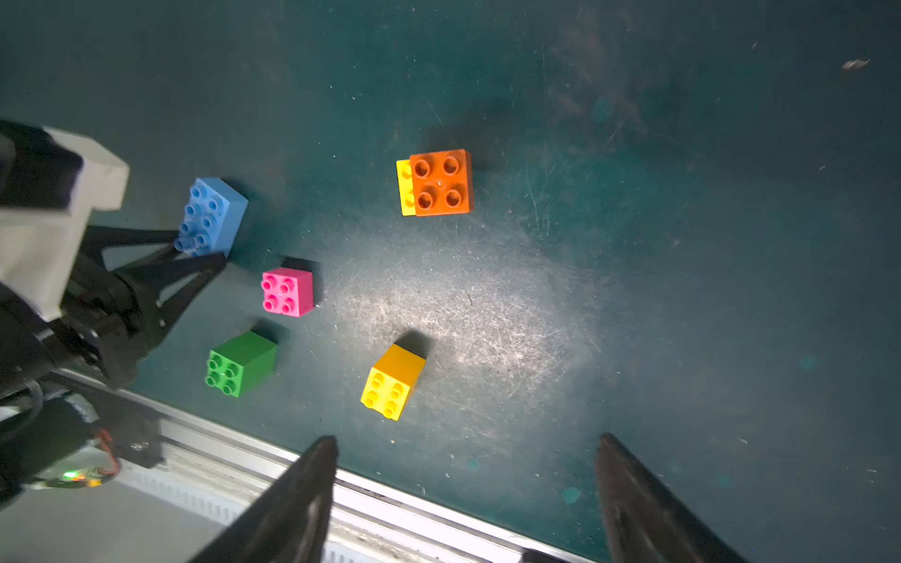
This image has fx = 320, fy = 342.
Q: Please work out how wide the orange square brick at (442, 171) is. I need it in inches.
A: 1.3in
